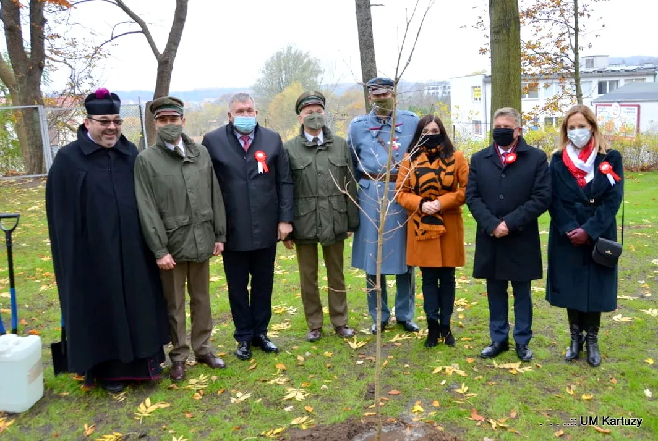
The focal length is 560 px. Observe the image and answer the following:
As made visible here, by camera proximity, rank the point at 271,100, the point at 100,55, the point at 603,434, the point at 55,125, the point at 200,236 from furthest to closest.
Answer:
the point at 271,100 → the point at 100,55 → the point at 55,125 → the point at 200,236 → the point at 603,434

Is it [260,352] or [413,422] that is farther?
[260,352]

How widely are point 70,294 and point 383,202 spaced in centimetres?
258

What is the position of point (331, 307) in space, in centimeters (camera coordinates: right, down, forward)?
(3, 87, 559)

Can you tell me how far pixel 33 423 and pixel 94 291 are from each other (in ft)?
3.40

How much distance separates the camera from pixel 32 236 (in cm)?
1026

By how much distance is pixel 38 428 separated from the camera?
13.4 ft

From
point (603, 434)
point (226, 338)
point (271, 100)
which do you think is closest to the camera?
point (603, 434)

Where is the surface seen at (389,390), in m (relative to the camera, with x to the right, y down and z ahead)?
(0.48, 1.35, 4.45)

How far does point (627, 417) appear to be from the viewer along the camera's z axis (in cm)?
388

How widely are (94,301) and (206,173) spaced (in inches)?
52.2

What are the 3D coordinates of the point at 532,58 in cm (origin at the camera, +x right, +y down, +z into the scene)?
(617, -491, 1700)

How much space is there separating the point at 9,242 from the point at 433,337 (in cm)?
378

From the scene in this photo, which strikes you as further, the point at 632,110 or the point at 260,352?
the point at 632,110

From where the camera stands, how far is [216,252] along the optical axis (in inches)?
185

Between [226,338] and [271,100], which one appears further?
[271,100]

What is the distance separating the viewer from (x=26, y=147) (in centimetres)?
1834

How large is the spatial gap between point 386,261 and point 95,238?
2.57m

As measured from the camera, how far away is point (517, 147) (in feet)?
15.2

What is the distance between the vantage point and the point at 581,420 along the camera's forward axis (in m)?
3.85

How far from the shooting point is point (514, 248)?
467 cm

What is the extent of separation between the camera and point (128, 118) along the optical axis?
59.9ft

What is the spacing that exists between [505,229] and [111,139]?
126 inches
